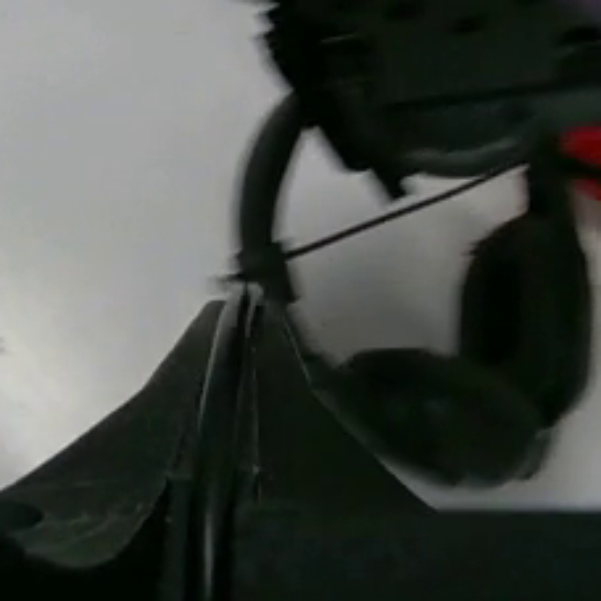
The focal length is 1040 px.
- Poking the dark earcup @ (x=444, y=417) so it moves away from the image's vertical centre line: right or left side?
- Left.
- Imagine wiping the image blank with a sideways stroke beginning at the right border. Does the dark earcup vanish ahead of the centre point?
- Yes.
